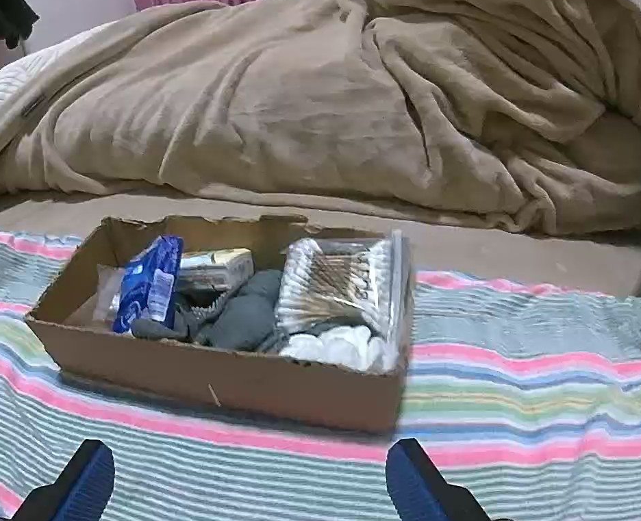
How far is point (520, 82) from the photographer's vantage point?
0.404m

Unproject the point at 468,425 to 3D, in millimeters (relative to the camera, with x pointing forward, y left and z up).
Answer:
(239, -96, -98)

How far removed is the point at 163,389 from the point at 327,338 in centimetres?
11.7

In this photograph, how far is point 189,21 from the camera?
2.147ft

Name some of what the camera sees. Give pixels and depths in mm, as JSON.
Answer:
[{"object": "shallow cardboard box", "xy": [229, 376], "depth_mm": 226}, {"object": "small carton", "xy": [219, 263], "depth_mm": 285}, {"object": "blue packet", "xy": [151, 284], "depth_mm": 242}, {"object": "rumpled tan blanket", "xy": [325, 99], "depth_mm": 458}, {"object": "striped towel", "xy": [531, 402], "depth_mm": 257}]

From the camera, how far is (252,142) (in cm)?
48.4

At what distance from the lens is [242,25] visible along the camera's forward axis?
61.4 centimetres

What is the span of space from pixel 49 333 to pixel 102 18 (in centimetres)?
279.1

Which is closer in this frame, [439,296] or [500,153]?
[439,296]

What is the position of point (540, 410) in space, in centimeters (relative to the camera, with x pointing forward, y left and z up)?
(25.0, -15.6, -9.4)

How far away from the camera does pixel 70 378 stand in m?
0.280

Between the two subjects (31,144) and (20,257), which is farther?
(31,144)

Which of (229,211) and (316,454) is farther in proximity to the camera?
(229,211)

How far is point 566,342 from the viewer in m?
0.302

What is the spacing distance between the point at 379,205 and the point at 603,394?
0.320 m

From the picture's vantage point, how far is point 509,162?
0.445 meters

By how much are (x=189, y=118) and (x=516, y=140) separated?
387 millimetres

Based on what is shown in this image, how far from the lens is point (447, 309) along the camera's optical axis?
32.8 cm
